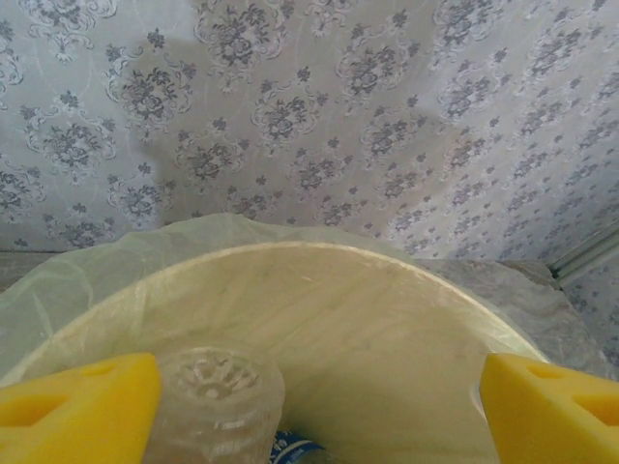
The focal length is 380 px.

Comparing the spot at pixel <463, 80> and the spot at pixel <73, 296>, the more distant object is the spot at pixel <463, 80>.
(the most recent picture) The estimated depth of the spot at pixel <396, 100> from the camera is 36.5 centimetres.
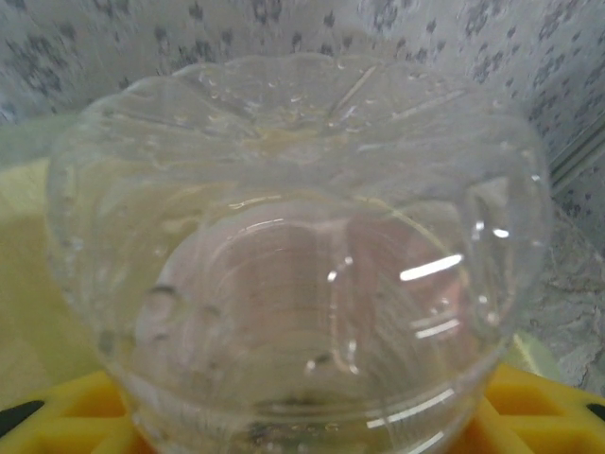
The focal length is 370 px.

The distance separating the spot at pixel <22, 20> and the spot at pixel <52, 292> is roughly 19.4 centimetres.
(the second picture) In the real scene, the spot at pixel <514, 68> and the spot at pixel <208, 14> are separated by 39.1 centimetres, point to point.
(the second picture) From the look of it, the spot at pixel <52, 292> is 19.7 centimetres from the camera.
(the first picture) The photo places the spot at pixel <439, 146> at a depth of 43.2 centimetres.
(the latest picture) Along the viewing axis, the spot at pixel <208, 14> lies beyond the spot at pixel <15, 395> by 7.3 centimetres.
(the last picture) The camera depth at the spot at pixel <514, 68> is 47.1 centimetres.
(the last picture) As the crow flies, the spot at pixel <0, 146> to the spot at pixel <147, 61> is 19.4 centimetres.
